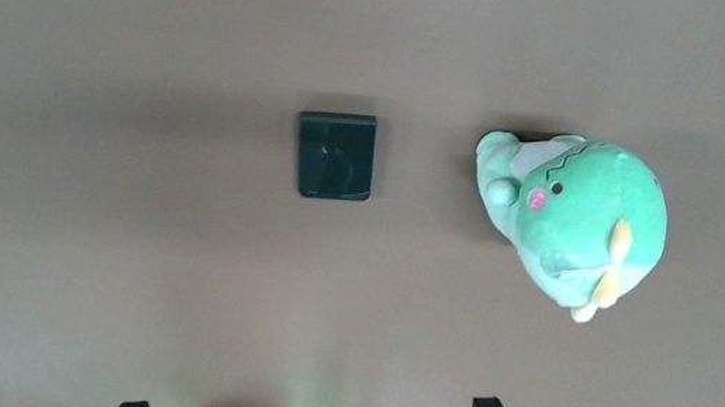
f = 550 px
(1) How wide must the gripper open to fit around the green plush toy at column 577, row 202?
[A] 11 cm [B] 18 cm
Solution: A
(2) Tell me the distance from the viewpoint to the green plush toy at column 577, row 202.
[A] 21 cm [B] 37 cm [C] 64 cm [D] 12 cm
Solution: B
